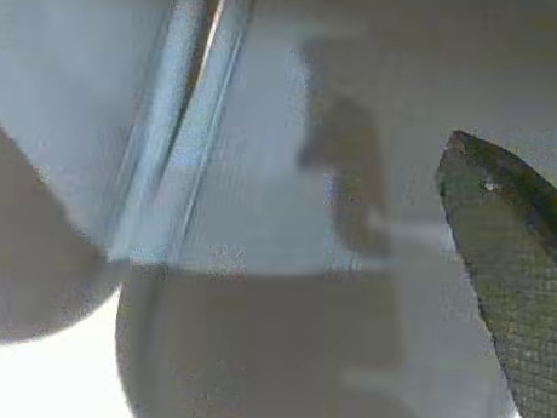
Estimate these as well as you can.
Point (545,53) from the point near (286,247), distance? Measure in centimetres. 6.9 cm
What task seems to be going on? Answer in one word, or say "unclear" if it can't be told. Unclear
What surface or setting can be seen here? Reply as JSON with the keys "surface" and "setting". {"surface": "smooth, shiny grey-blue, possibly clear plastic or glass", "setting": "unclear, too close and blurry to tell"}
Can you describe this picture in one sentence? A blurry close-up shows a shiny, grey-blue, see-through or reflective surface with dark rounded shapes, a bright white patch at the lower left, and a dark, textured, pointed gripper finger at the right.
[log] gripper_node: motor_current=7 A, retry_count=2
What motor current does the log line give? 7 A
